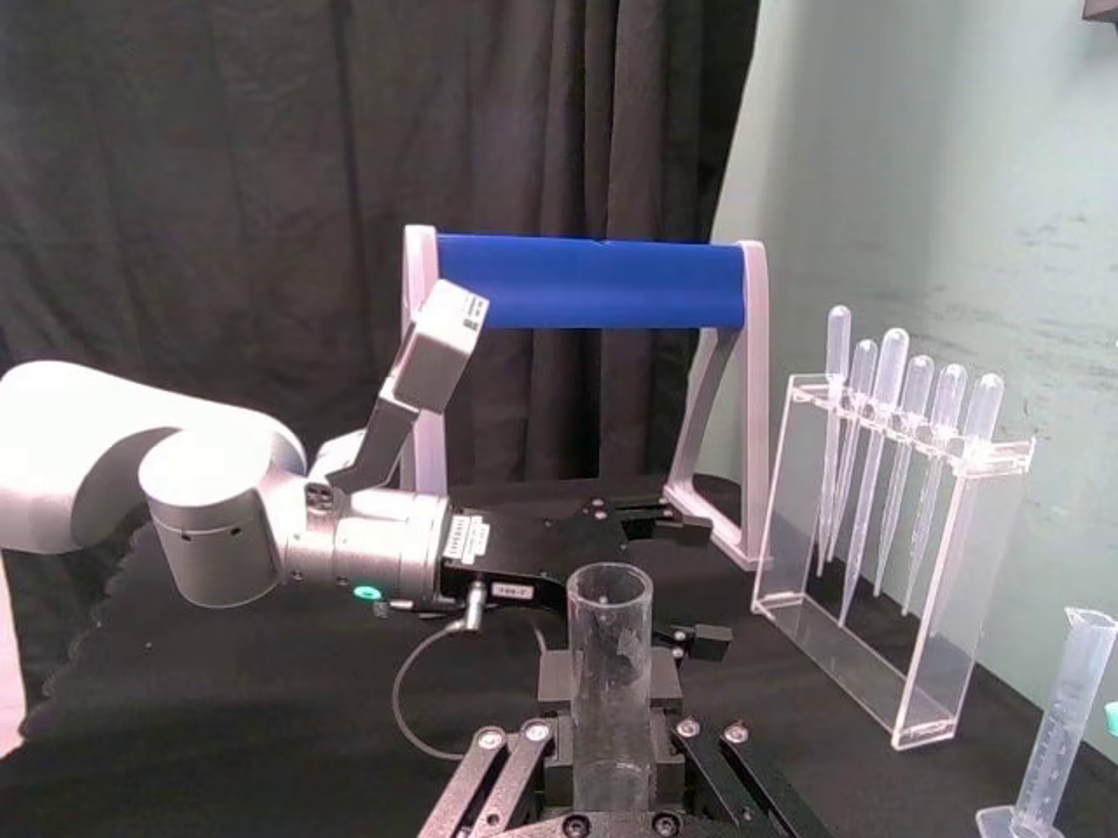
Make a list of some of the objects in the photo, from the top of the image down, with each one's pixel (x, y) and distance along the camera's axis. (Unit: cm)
- clear graduated cylinder: [1089, 645], 30.4 cm
- clear acrylic test tube rack: [919, 704], 39.9 cm

